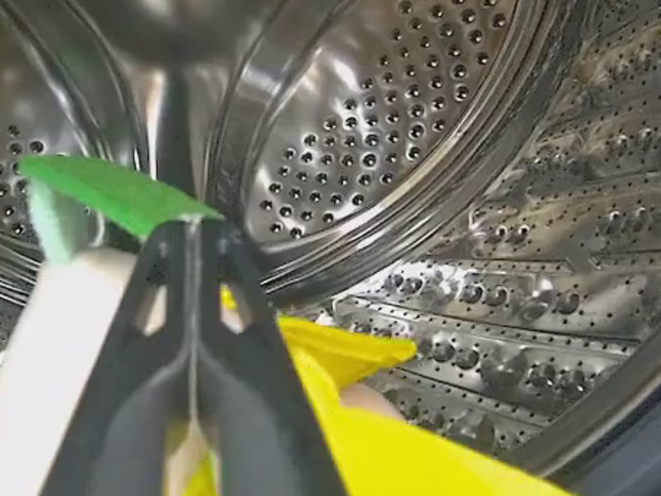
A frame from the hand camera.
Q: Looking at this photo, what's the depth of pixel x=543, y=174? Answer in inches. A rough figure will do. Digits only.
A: 19
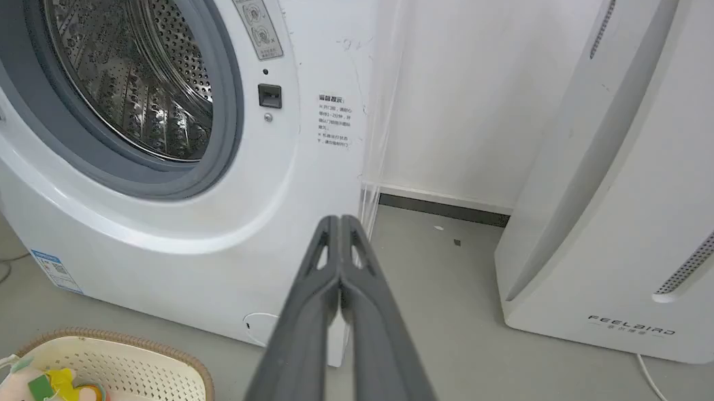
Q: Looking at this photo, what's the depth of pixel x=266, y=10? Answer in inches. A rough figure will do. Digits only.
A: 11
